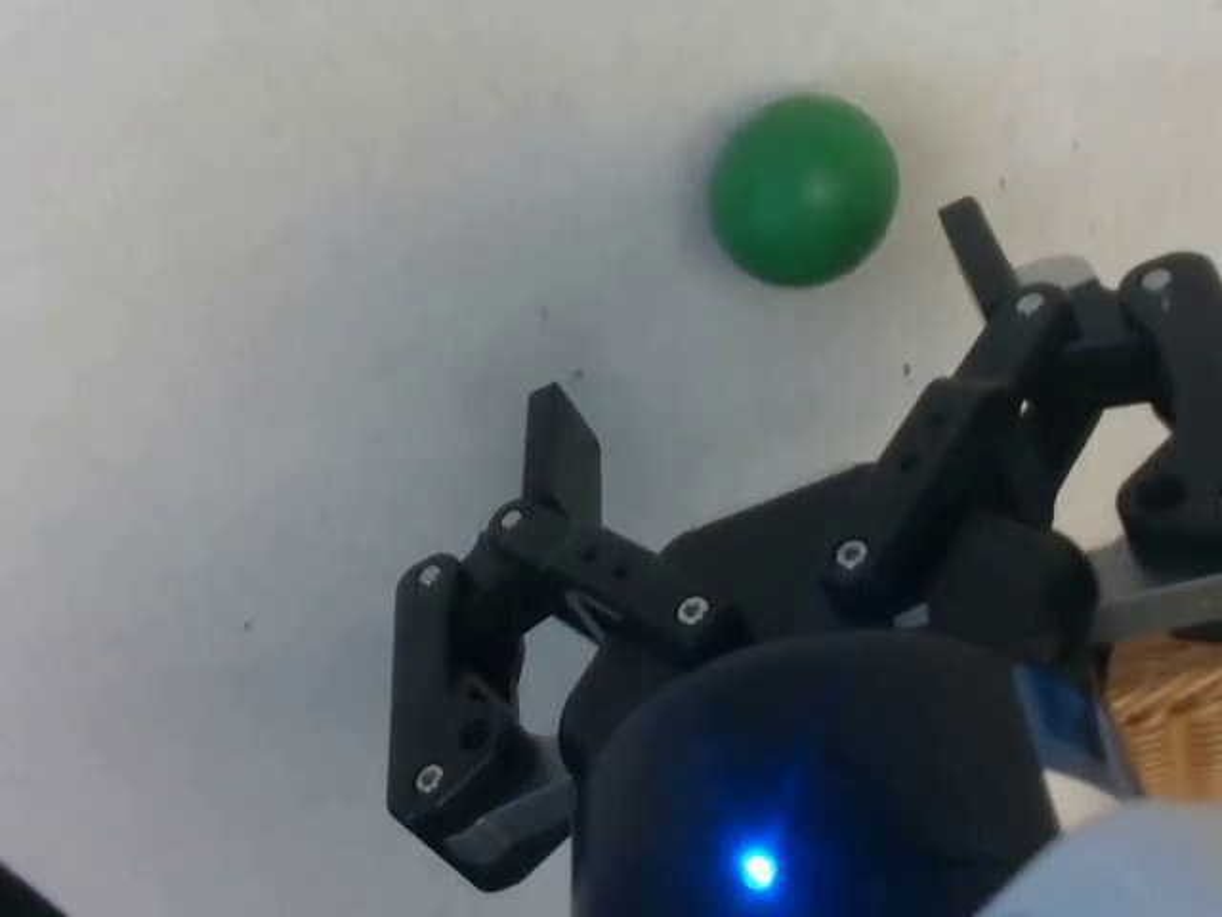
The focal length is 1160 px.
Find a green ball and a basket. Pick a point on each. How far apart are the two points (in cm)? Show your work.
Green ball: at (804, 191), depth ≈ 25.0 cm
Basket: at (1165, 682), depth ≈ 31.8 cm
Gap in the image plane ≈ 16.0 cm
Depth gap = 31.8 − 25.0 = 6.8 cm
Total distance = √(gap in the image plane² + depth gap²) = √(16.0² + 6.8²) = 17.4 cm
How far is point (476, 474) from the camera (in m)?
0.357
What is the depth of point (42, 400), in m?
0.345
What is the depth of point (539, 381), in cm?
33.4
